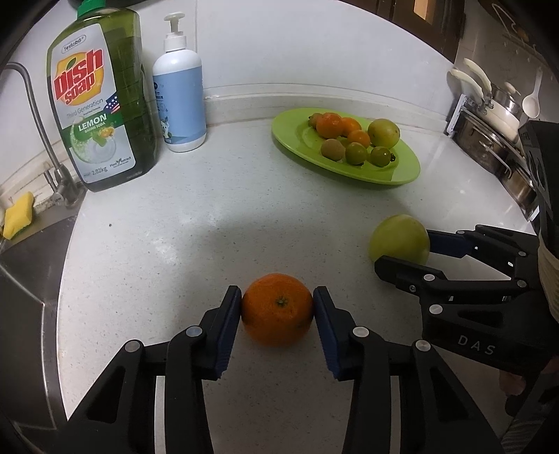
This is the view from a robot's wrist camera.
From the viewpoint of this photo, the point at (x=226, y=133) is 282 millimetres away.
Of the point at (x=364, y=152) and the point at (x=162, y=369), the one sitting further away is the point at (x=364, y=152).
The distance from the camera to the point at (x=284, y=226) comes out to 179 millimetres.
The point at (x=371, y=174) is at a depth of 219 millimetres.
